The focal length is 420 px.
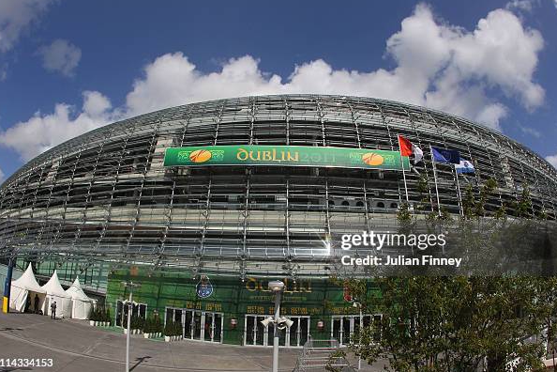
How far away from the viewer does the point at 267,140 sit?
119ft

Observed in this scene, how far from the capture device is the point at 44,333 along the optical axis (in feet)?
87.1

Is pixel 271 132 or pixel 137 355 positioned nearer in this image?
pixel 137 355

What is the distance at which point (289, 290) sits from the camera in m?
29.2

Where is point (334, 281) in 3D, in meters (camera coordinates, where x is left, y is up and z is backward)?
(-1.51, -2.58, -11.40)

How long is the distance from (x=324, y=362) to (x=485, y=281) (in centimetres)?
1573

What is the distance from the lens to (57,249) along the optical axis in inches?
1341

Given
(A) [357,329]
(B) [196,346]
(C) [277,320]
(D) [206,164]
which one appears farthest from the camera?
(D) [206,164]

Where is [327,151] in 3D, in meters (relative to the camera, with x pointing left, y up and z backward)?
(-3.90, 2.72, -33.24)

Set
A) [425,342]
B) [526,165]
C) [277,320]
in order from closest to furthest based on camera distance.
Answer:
1. [425,342]
2. [277,320]
3. [526,165]

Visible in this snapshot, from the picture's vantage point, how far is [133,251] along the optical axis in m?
31.7

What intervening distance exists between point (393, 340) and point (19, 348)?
2102 centimetres

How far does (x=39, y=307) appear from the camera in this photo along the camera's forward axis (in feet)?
110

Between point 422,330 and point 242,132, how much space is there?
29185 millimetres

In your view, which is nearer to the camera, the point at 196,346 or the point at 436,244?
the point at 436,244

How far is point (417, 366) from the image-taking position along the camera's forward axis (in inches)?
389

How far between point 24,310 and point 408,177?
33.3 meters

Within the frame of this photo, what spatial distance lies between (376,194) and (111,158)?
2494cm

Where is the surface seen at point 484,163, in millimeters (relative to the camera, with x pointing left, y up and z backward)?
(-20127, 2161, -41021)

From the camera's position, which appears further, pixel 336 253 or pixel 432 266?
pixel 336 253

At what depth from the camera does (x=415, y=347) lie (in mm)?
9728

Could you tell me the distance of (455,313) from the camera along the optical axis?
9.59 m

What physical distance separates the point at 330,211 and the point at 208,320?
12334 mm
